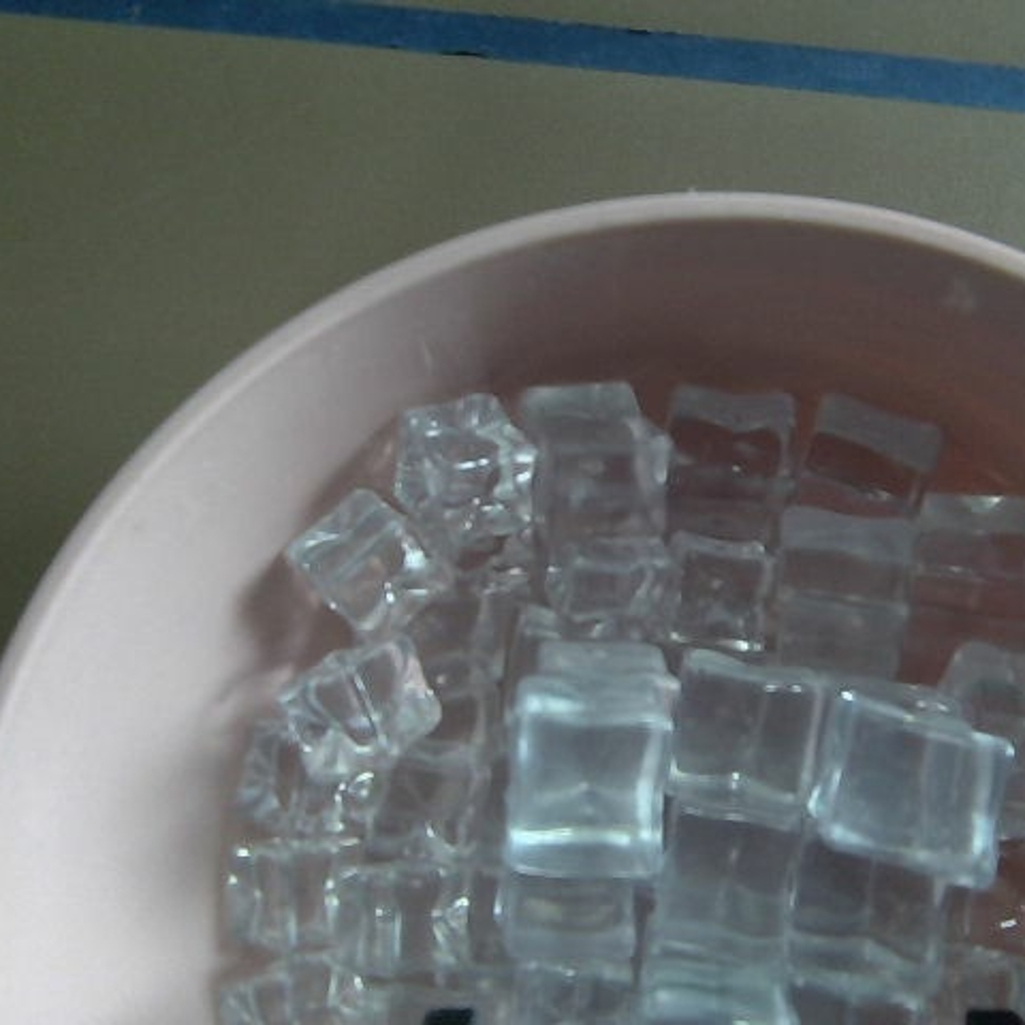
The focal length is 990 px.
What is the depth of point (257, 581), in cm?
16.9
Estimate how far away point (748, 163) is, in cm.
22.6
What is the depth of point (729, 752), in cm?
16.6
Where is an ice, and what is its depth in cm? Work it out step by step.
Pixel: (361, 556)
Edge pixels: (329, 516), (412, 613)
Span in pixels = √((412 - 329)² + (613 - 516)²) = 128 px
True span ≈ 2.2 cm
Distance from the camera = focal length · true span / span in pixels = 990 · 2.2 / 128 = 17.0 cm
